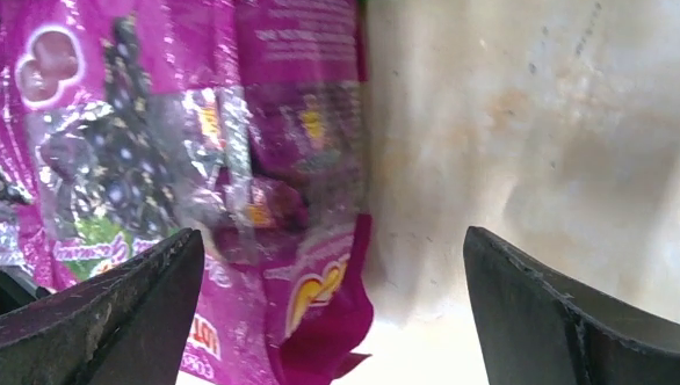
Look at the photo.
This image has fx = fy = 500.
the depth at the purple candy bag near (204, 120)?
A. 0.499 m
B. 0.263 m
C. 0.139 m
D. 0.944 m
C
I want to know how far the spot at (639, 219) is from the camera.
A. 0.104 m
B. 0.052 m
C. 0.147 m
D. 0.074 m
C
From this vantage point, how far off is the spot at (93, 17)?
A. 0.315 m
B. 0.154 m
B
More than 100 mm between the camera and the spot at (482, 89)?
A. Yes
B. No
A
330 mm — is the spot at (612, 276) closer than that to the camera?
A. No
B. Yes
B
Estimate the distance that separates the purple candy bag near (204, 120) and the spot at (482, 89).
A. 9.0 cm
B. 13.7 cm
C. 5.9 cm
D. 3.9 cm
A
